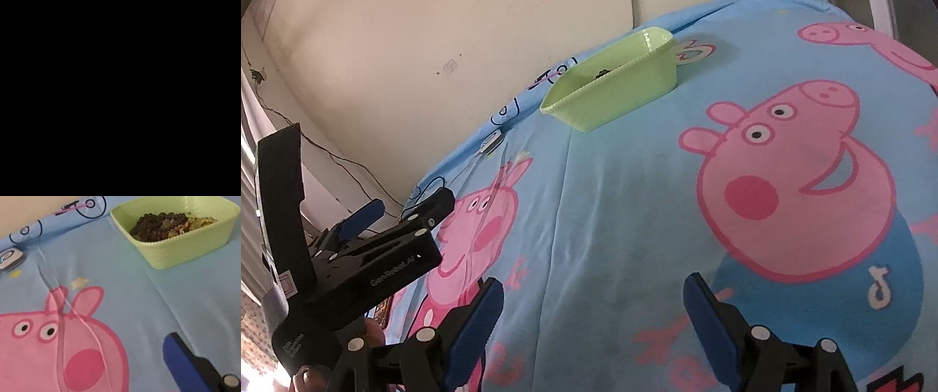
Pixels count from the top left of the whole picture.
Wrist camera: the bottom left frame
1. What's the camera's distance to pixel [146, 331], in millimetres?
226 mm
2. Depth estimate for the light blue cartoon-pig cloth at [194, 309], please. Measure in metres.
0.232 m
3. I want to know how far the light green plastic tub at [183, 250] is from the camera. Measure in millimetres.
266 mm
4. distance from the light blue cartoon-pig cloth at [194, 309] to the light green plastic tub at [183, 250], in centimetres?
7.8 cm
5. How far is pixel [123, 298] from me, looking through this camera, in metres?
0.269 m
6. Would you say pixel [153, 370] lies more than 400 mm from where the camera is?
no
